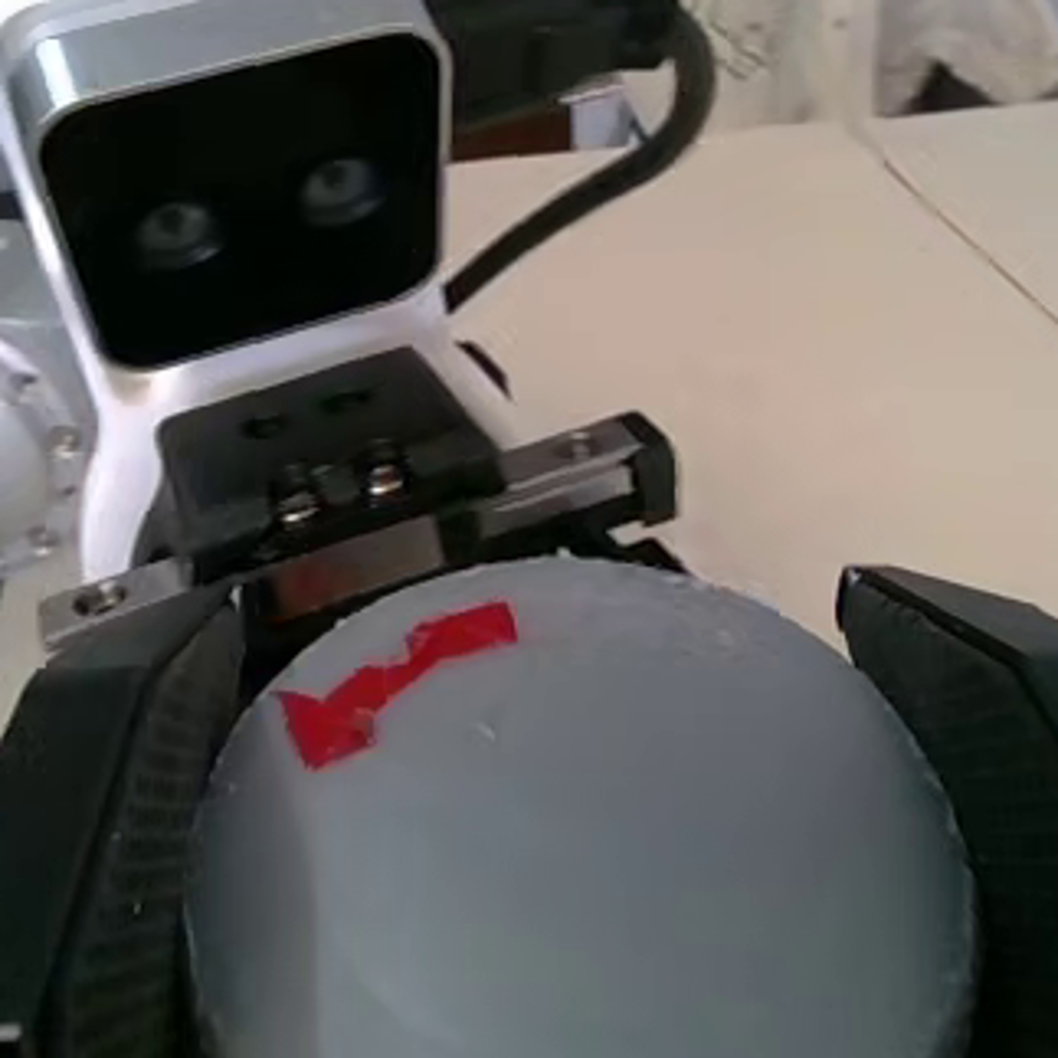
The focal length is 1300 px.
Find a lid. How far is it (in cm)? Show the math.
Pixel: (571, 954)
Edge pixels: (188, 926), (974, 926)
Apparent size = 974 - 188 = 786 px
Real size ≈ 4.6 cm
Depth = focal length · real size / apparent size = 1300 · 4.6 / 786 = 7.6 cm
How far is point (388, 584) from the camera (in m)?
0.14
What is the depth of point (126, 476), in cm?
16.4
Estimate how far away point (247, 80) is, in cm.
12.1
